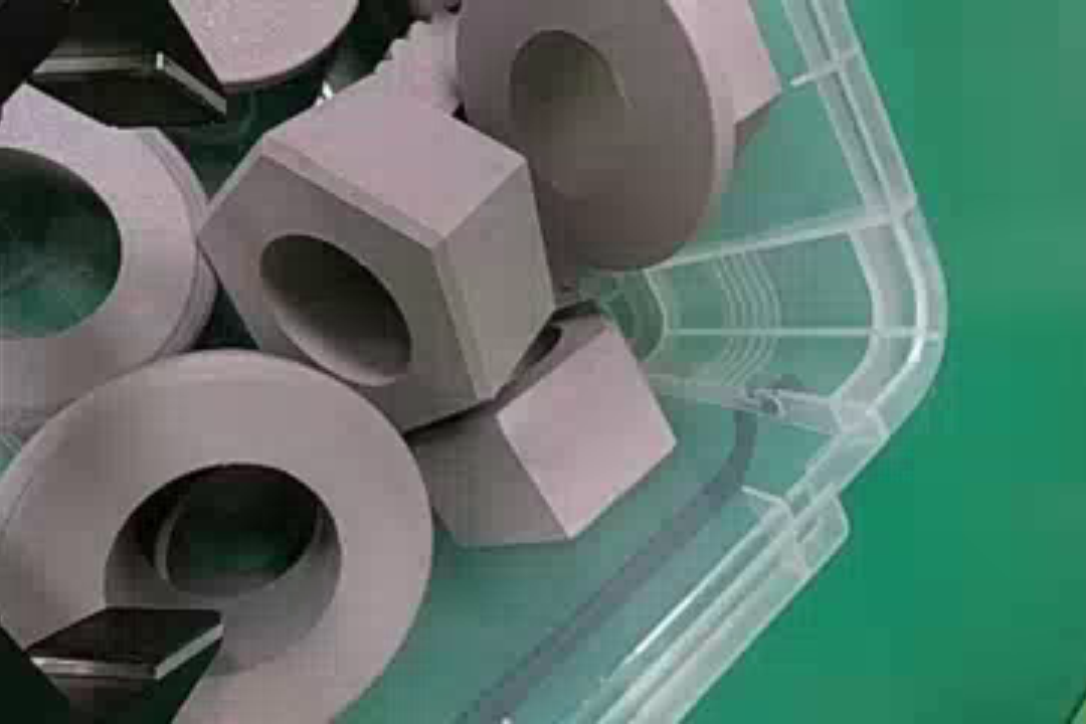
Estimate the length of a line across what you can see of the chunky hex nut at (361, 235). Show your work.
Real size ≈ 8.9 cm
Endpoints: (241, 167), (534, 334)
Size in pixels = √((534 - 241)² + (334 - 167)²) = 337 px
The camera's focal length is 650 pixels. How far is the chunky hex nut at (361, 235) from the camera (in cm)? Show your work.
Depth = focal length × real size / size in pixels = 650 × 8.9 / 337 = 17.2 cm
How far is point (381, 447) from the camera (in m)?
0.163
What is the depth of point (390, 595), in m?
0.165
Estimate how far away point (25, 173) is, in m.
0.190
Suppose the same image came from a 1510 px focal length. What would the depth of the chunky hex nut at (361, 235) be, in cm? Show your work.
Depth = focal length × real size / size in pixels = 1510 × 8.9 / 337 = 39.9 cm
